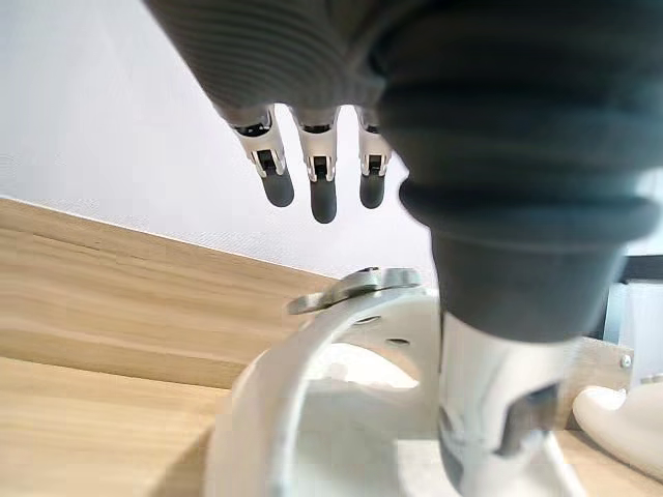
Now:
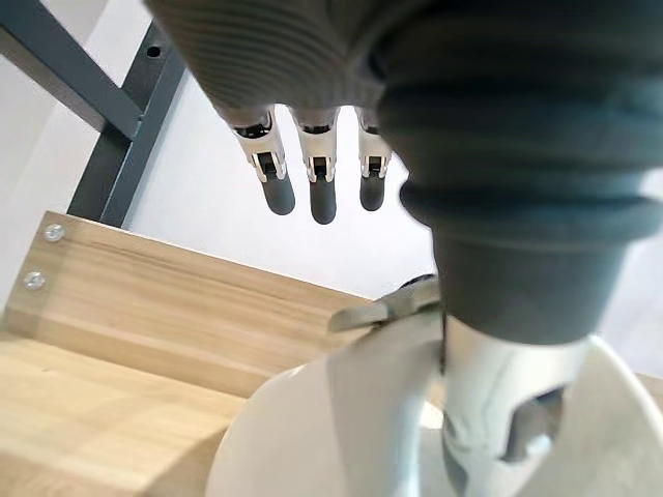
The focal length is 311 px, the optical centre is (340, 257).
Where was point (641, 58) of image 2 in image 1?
on the gripper
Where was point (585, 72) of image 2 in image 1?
on the gripper
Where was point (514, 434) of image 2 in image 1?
on the gripper
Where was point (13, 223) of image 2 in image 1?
out of view
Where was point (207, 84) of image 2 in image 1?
on the gripper
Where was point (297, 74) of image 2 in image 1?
on the gripper
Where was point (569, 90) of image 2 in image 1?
on the gripper
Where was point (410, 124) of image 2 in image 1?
on the gripper
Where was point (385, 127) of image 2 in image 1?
on the gripper
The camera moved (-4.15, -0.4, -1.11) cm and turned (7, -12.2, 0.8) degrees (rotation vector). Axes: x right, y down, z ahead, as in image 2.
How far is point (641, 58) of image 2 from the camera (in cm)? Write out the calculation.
Match in image 1: it moves with the camera, so can't triangulate
Depth ~ 4.0 cm
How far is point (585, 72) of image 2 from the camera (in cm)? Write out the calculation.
Match in image 1: it moves with the camera, so can't triangulate
Depth ~ 4.0 cm
